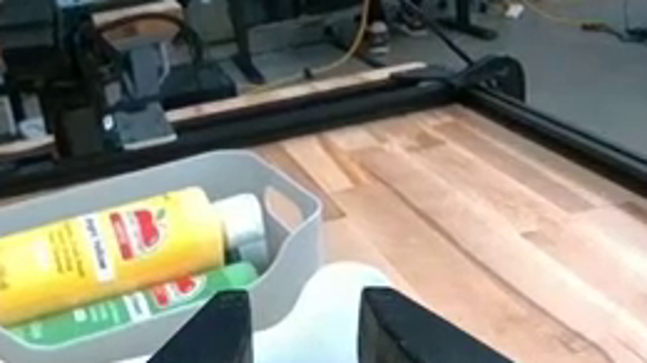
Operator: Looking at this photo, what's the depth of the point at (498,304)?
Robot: around 0.455 meters
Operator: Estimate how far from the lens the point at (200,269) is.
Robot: around 0.415 meters
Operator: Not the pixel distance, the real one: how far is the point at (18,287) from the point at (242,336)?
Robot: around 0.323 meters
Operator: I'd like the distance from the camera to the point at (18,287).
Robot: around 0.379 meters
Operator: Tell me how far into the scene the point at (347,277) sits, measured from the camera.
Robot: around 0.339 meters
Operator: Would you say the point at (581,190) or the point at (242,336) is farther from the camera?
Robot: the point at (581,190)
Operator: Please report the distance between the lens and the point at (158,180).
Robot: around 0.485 meters
